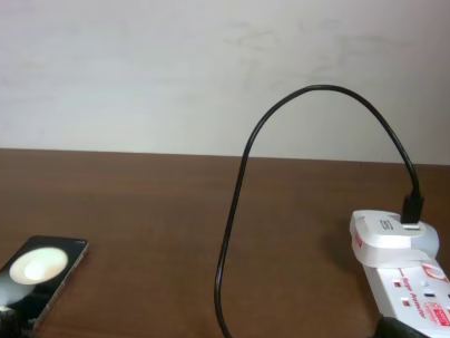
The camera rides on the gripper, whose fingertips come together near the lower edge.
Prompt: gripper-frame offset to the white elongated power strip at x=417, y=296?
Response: 18.3 cm to the right / 13.1 cm down / 17.5 cm forward

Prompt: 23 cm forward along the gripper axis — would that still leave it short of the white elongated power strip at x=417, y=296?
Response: No

